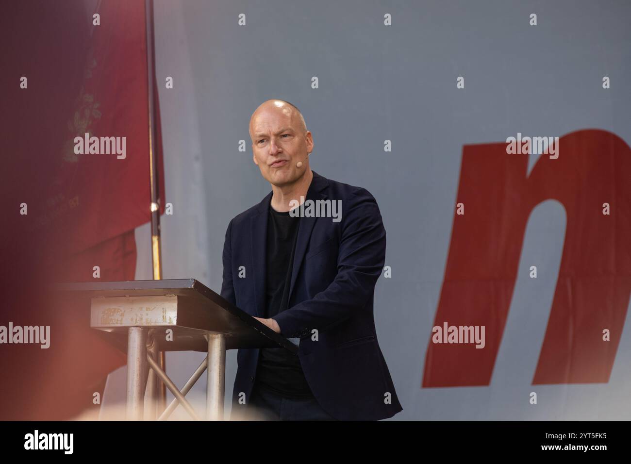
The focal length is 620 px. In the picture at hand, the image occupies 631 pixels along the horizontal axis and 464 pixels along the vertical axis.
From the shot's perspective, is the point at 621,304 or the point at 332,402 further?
the point at 621,304

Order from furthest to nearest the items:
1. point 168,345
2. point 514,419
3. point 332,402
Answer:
point 514,419, point 332,402, point 168,345

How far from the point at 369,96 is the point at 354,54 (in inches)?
10.6

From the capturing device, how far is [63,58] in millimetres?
3561

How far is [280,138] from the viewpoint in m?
2.65

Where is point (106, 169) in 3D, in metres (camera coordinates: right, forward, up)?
(-1.19, 3.54, 0.36)

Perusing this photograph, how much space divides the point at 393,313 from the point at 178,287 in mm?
2194

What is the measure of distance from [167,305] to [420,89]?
2.49 m

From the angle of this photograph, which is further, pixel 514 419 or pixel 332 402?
pixel 514 419

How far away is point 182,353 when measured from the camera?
3477 millimetres

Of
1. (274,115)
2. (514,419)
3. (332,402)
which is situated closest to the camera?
(332,402)

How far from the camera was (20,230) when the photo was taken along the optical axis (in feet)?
11.1

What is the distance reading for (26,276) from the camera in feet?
11.0

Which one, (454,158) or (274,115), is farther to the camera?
(454,158)

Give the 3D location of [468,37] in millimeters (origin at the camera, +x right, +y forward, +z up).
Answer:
(881, 3576, 1119)

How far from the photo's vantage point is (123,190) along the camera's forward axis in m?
3.53

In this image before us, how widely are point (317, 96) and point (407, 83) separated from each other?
20.5 inches

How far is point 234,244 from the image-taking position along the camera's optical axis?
8.70 ft

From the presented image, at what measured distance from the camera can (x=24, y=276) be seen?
3.35 metres

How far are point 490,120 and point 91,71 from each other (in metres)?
2.31

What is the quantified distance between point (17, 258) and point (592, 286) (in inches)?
124

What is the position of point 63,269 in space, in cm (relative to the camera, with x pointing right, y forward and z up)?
(-138, 341, -21)

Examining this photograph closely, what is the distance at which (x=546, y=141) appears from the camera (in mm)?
3520
